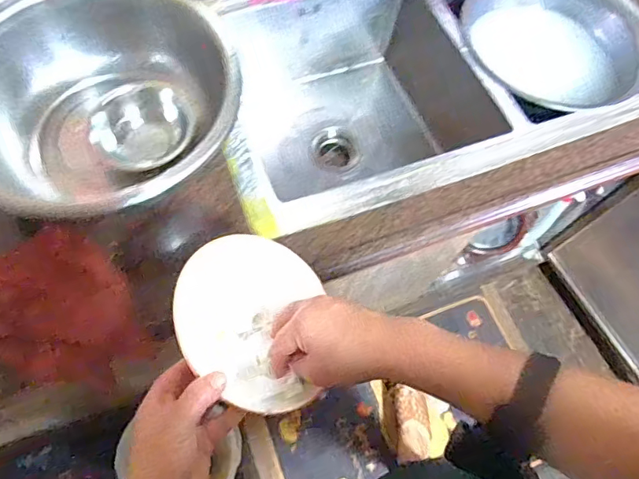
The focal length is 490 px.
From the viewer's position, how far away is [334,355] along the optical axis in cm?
42.0

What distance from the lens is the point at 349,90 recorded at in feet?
3.647

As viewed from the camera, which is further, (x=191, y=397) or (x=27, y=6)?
(x=27, y=6)

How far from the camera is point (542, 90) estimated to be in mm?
1061

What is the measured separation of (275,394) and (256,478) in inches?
37.65

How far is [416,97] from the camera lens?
121.6 centimetres

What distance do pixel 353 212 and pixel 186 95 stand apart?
308 millimetres

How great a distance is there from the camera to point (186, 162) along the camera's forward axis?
0.636 m

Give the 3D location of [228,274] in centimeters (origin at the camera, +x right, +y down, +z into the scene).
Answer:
(-9.2, 3.6, 49.3)

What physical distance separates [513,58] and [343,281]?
0.613m

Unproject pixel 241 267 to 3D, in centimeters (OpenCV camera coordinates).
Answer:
(-8.1, 2.9, 50.2)

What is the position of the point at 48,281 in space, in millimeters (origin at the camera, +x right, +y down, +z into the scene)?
(-376, 59, 665)

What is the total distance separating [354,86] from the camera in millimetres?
1121

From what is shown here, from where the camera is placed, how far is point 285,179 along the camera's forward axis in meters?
1.011

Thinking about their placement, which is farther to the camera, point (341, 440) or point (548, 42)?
point (341, 440)

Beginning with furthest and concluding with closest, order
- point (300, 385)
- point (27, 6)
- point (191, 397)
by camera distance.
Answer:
point (27, 6)
point (300, 385)
point (191, 397)

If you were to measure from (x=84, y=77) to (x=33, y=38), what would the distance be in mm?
85

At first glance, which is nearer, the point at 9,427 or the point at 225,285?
the point at 225,285

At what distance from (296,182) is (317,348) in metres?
0.633

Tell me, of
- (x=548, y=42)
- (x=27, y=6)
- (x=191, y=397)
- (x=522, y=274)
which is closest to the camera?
(x=191, y=397)

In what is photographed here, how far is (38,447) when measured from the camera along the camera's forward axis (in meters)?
1.090

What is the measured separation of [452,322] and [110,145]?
1354mm

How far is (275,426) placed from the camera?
1334mm
